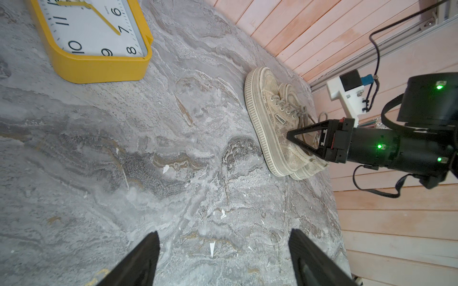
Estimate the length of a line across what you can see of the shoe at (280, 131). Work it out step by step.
Real size ≈ 23.9 cm
Edge pixels: (257, 67), (294, 171)
Size in pixels = sqrt((294 - 257)^2 + (171 - 67)^2) = 110 px
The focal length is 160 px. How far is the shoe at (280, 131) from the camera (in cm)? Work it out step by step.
Depth = focal length * real size / size in pixels = 160 * 23.9 / 110 = 34.8 cm
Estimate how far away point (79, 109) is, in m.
0.180
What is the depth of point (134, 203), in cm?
19.2
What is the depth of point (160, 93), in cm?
24.6
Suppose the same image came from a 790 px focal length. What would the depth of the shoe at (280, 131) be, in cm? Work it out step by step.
Depth = focal length * real size / size in pixels = 790 * 23.9 / 110 = 171.6 cm
